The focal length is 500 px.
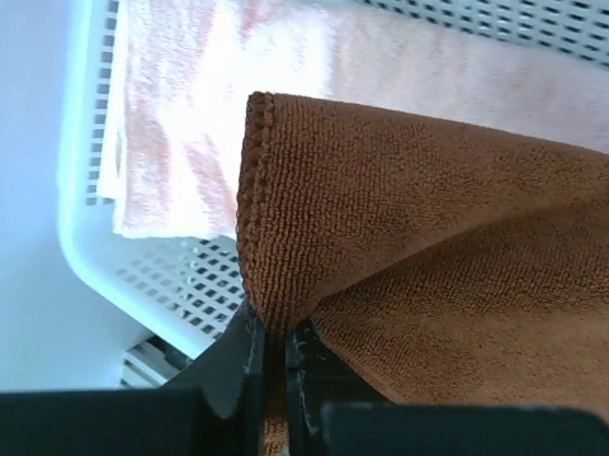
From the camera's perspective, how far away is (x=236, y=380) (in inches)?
3.20

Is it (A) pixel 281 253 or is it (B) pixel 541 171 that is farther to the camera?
(B) pixel 541 171

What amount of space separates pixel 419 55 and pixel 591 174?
0.14m

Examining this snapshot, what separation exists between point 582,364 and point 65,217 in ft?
1.08

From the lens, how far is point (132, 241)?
1.234ft

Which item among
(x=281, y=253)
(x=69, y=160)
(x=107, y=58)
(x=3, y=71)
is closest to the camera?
(x=281, y=253)

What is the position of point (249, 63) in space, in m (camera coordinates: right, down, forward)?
(-0.033, -0.099, 0.301)

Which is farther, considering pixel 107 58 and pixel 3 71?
pixel 107 58

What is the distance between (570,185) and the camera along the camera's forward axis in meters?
0.15

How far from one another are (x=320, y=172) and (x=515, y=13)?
0.16 m

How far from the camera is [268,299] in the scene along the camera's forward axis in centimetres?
11.6

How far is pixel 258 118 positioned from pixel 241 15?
0.629 ft

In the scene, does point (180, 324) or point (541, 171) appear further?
point (180, 324)

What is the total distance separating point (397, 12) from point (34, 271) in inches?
12.35

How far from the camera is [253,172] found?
0.12m

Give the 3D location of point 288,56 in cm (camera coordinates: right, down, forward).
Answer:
(-1.0, -10.1, 29.5)

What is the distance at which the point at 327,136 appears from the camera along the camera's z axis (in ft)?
0.42

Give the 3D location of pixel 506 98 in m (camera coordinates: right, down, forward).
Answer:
(0.100, -0.064, 0.251)

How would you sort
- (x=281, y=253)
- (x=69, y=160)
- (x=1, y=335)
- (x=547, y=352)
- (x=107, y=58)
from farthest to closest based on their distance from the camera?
(x=1, y=335)
(x=69, y=160)
(x=107, y=58)
(x=547, y=352)
(x=281, y=253)

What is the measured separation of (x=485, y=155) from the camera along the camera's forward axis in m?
0.14

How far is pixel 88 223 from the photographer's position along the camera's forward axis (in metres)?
0.36

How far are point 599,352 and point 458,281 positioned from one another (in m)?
0.05

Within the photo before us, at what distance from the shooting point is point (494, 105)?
0.836 feet
